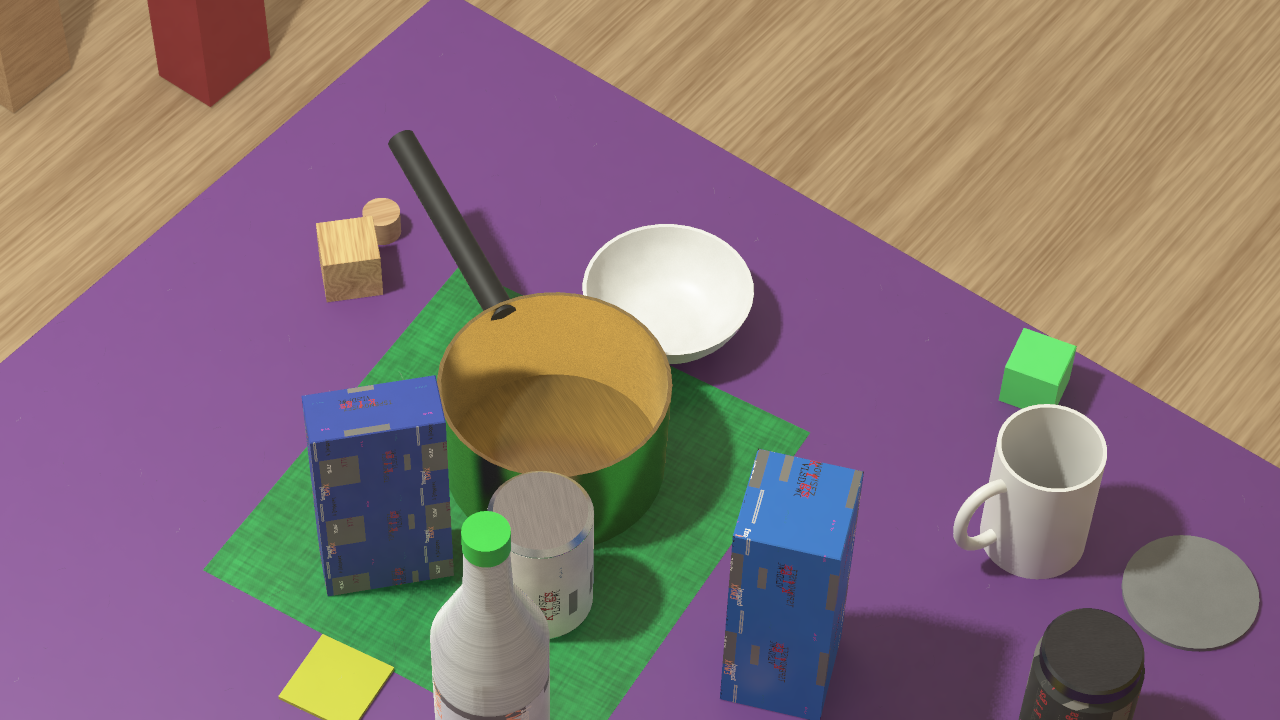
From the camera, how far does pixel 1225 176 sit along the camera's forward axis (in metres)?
3.469

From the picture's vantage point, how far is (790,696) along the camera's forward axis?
6.526 ft

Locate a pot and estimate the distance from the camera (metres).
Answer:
[545, 382], 2.184 metres

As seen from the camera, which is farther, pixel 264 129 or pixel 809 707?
pixel 264 129

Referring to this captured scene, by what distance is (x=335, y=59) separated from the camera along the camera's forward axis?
3.560 metres

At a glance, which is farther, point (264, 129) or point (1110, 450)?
point (264, 129)

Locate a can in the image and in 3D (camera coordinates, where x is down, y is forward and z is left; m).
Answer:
(550,544), at (0.126, 1.961, 0.061)

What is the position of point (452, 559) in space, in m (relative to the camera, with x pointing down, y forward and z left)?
(0.143, 2.059, 0.135)

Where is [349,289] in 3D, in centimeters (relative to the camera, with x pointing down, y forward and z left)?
(-5.5, 222.7, 22.6)

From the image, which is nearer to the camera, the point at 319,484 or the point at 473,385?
the point at 319,484

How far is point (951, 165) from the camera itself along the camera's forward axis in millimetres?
3470

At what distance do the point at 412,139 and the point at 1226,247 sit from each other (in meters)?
1.498

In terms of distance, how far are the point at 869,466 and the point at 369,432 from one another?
0.418 meters

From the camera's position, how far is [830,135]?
137.69 inches

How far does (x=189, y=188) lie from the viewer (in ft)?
11.225

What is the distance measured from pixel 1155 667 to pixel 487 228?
2.086 feet

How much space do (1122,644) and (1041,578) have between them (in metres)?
0.171

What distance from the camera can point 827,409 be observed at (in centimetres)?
217.9

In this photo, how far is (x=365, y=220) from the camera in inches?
87.76
